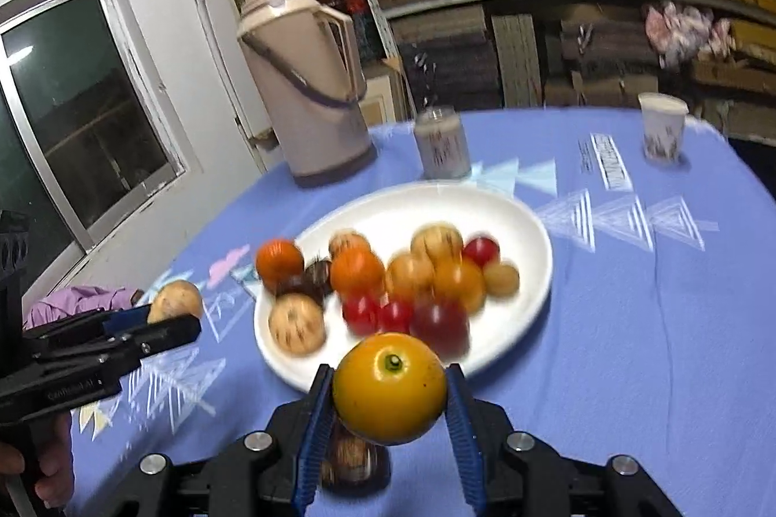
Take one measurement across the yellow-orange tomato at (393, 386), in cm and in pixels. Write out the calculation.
Real size ~ 3.8 cm
Endpoints: (350, 432), (429, 348)
Size in the image = sqrt((429 - 350)**2 + (432 - 348)**2) = 115 px
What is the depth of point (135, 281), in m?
1.135
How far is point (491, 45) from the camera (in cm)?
109.6
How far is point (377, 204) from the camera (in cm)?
38.9
